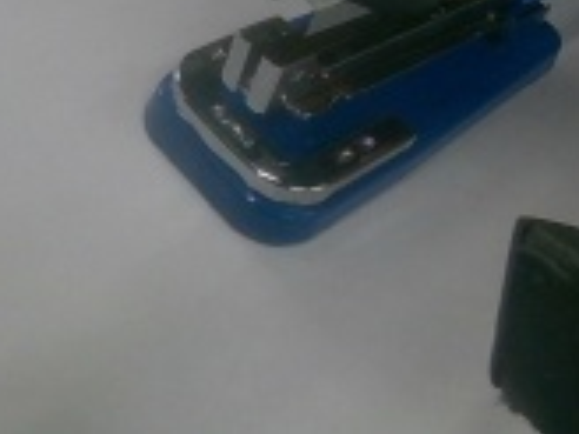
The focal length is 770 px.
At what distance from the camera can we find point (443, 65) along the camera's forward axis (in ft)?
0.75

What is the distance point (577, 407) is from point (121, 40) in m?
0.17

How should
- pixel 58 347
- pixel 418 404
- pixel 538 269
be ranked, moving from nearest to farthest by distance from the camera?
pixel 538 269
pixel 58 347
pixel 418 404

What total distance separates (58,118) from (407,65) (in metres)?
0.09

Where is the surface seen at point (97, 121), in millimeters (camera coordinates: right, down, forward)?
(-51, -25, 197)

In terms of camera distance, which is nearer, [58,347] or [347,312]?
[58,347]

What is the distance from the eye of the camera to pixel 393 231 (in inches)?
8.12

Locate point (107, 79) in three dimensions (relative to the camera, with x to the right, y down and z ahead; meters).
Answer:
(-0.050, -0.038, 0.207)

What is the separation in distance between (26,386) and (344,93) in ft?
0.34

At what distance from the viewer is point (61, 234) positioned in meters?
0.17

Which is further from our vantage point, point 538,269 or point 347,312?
point 347,312

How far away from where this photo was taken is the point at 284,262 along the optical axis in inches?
7.45

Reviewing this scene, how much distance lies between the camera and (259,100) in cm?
17.9

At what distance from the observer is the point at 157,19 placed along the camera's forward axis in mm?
228

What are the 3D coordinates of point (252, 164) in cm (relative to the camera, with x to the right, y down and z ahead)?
(-0.9, -1.3, 18.5)

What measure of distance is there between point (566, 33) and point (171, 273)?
0.18 metres

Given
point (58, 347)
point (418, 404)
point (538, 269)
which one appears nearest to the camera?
point (538, 269)

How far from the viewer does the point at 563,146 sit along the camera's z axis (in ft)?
0.81

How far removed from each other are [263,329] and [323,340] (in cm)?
1.4

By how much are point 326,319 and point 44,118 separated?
87 millimetres

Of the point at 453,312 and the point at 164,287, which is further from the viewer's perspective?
the point at 453,312

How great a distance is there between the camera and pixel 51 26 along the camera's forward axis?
21.3cm

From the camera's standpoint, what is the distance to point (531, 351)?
9.5 centimetres
